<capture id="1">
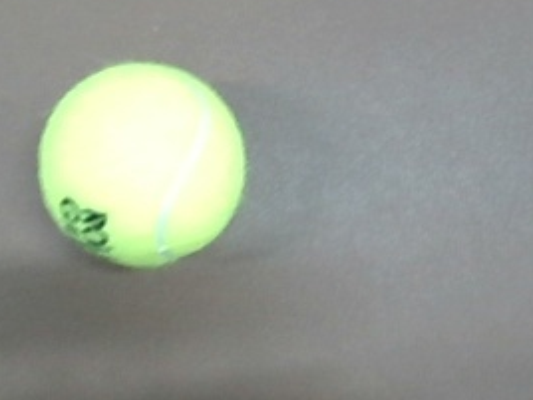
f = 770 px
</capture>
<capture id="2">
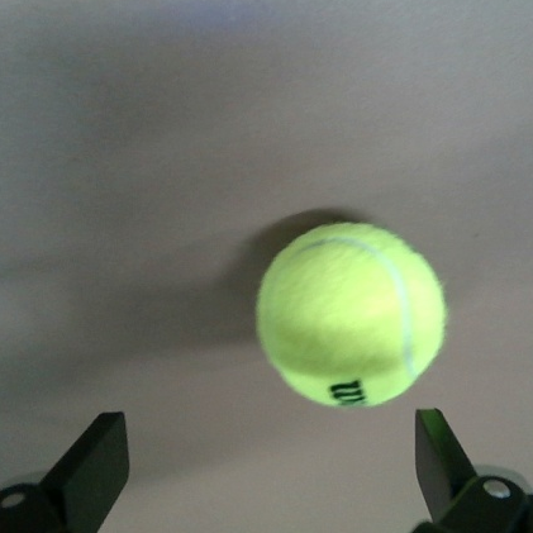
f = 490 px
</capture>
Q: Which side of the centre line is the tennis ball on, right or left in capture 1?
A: left
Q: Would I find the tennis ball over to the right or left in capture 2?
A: right
